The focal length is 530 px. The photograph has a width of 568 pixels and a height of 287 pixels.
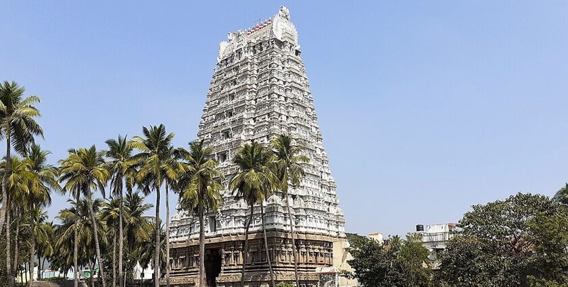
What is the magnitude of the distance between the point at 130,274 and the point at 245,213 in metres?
24.5

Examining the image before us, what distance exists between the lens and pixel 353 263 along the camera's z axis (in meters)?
50.3

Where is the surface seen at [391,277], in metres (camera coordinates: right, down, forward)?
(9.66, 12.13, 47.78)

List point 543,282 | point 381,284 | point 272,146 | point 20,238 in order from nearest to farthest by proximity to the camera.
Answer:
point 543,282 < point 381,284 < point 272,146 < point 20,238

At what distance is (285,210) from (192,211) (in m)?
11.6

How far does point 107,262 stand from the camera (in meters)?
77.8

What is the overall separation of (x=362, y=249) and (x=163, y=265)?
39.9 meters

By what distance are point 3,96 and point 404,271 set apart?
1410 inches

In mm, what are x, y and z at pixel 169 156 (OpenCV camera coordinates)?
(-10606, 1189, 49031)

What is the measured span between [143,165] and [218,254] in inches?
1056

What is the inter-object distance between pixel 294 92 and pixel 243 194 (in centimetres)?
2380

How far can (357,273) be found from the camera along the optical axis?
50.4 metres

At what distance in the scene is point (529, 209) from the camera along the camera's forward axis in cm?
4356

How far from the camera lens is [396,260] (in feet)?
159

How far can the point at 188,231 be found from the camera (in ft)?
227

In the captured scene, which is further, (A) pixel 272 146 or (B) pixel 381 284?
(A) pixel 272 146

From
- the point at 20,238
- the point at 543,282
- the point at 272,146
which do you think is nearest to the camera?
the point at 543,282

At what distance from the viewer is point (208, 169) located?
49.5 m

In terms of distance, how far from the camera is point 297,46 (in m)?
77.1

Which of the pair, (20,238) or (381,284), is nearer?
(381,284)

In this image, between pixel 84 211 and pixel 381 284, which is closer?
pixel 381 284

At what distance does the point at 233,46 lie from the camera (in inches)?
3063

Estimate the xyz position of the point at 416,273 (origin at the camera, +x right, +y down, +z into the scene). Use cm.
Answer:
(1205, 1190, 4831)
